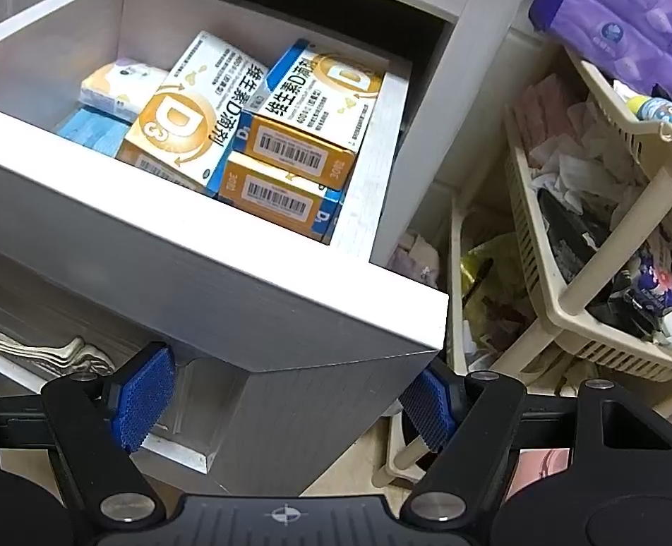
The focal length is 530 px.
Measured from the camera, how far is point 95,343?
0.141 metres

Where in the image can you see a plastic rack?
(648, 249)

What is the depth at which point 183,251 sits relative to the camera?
9.5 centimetres

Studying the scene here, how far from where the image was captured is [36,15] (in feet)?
0.843

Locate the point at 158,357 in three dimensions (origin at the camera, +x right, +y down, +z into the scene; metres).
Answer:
(-0.039, 0.019, 0.111)

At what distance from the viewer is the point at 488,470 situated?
0.219ft

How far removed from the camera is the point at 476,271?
778 mm

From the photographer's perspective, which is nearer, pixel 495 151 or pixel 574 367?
pixel 574 367

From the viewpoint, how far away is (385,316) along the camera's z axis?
0.097 meters

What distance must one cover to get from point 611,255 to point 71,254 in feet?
1.315

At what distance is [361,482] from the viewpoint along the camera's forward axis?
0.742m

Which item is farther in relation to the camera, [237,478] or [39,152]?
[237,478]

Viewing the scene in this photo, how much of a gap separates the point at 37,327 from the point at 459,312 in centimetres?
63.4

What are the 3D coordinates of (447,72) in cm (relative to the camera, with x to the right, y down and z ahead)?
(7.1, -12.1, 29.8)

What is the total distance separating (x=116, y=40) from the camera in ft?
1.207

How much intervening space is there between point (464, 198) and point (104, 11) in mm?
619

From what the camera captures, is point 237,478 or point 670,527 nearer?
point 670,527

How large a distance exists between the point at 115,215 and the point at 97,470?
0.050 meters
